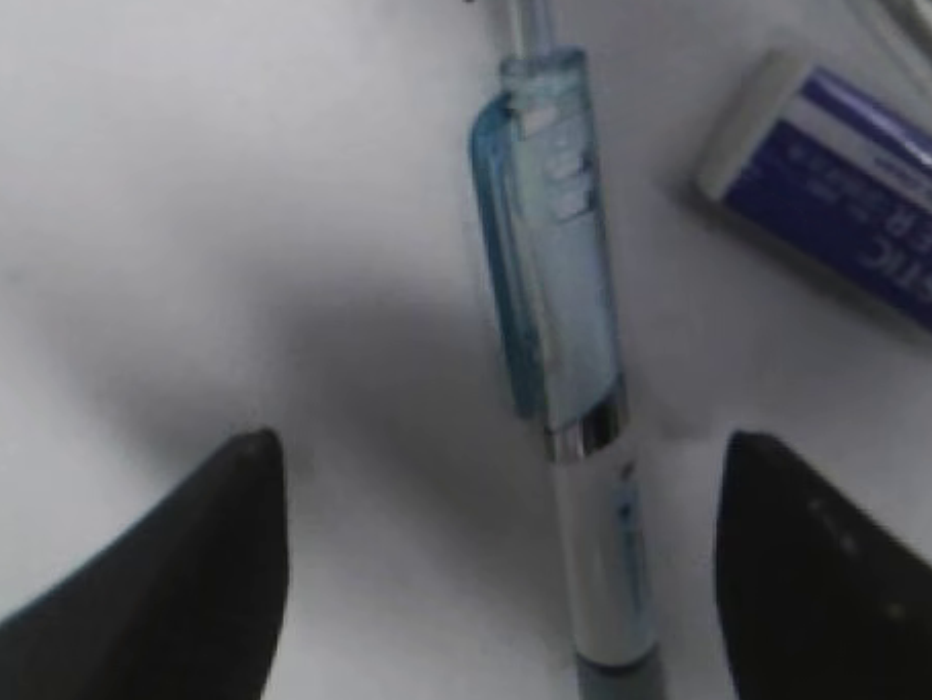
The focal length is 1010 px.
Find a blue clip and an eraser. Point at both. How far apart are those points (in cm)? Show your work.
Blue clip: at (501, 237), depth ≈ 12.7 cm
Eraser: at (898, 212), depth ≈ 12.4 cm
Difference across the image ≈ 4.8 cm
Depth difference = 12.7 - 12.4 = 0.3 cm
Straight-line distance = √(difference across the image² + depth difference²) = √(4.8² + 0.3²) = 4.8 cm
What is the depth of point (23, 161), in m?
0.128
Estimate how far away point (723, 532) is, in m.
0.117
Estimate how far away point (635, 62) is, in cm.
12.7
